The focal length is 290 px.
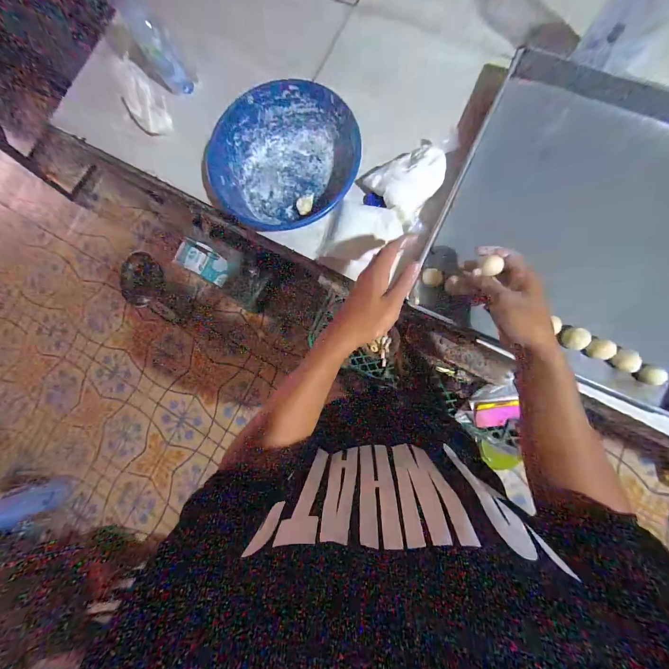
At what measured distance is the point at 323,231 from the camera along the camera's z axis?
0.538m

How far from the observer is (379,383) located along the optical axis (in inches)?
26.21

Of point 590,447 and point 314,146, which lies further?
point 314,146

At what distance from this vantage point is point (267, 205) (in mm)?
564

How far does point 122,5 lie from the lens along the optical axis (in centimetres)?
48.4

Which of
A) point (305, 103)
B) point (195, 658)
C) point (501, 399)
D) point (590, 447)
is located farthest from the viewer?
point (501, 399)

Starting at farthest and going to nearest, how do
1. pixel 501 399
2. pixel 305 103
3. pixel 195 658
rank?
pixel 501 399 → pixel 305 103 → pixel 195 658

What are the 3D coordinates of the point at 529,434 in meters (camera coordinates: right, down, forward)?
(0.254, 0.130, 0.378)

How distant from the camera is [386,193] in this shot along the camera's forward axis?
1.635 ft

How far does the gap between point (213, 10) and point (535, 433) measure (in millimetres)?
903

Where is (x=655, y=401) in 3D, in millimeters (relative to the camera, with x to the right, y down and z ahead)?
(488, 102, 442)

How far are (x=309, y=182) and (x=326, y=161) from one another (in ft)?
0.176

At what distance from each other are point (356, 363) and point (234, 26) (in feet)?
2.390

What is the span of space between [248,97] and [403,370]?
0.606 metres

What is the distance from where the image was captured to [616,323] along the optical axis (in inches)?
23.66

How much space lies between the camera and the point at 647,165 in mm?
539

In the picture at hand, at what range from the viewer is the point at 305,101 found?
523 mm

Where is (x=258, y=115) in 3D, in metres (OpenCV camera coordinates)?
(-0.139, -0.400, 0.532)

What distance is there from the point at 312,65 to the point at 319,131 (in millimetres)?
245

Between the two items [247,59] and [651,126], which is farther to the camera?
[247,59]

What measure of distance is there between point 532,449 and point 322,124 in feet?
2.068

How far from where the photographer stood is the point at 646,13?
47.4 cm
